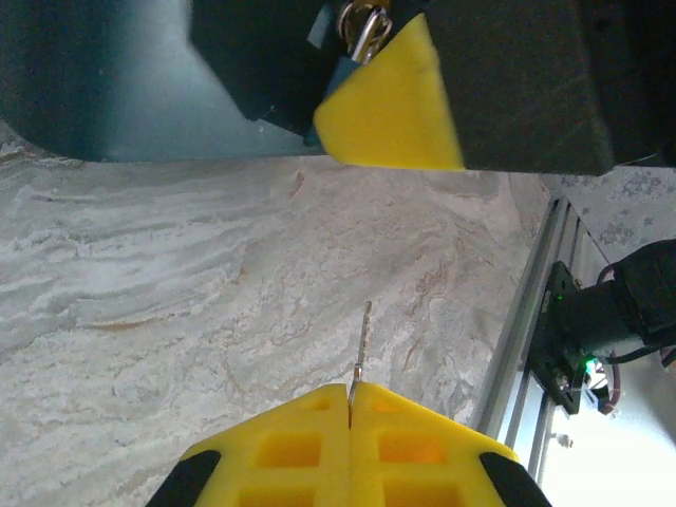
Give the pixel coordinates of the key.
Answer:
(364,336)

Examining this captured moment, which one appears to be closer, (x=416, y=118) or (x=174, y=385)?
(x=416, y=118)

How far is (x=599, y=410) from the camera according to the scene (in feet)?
1.415

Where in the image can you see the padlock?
(361,30)

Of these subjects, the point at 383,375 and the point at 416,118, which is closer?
the point at 416,118

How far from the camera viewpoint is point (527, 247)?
48.0cm

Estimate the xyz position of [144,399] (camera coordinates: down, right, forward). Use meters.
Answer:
(0.055, -0.073, 0.156)

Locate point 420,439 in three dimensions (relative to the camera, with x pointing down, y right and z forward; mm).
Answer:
(32, 15, 71)

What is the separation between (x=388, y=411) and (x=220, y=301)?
0.133 m

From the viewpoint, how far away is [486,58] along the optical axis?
7.7 cm

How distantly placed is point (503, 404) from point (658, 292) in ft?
0.522

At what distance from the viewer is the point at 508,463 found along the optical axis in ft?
0.199

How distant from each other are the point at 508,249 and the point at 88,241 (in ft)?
1.300

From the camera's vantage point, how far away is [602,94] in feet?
0.248

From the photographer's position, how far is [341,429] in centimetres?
7.0

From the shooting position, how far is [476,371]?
1.024 feet

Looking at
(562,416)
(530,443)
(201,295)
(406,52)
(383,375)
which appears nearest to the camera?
(406,52)

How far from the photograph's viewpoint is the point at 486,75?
7.8cm

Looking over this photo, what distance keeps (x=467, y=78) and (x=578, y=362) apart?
1.337 ft
